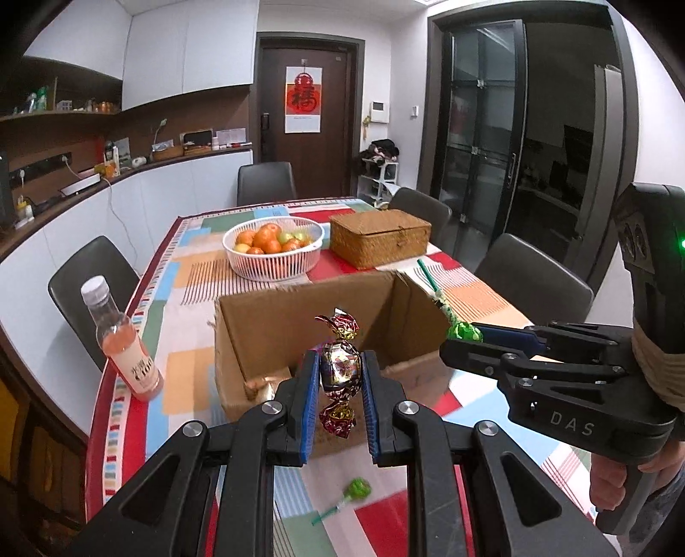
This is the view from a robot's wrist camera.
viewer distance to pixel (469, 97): 50.6 inches.
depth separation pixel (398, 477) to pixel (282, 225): 19.9 inches.
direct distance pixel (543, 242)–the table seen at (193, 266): 125.9 inches.
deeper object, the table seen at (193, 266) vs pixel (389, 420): The table seen at (193, 266).
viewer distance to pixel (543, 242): 89.8 inches.
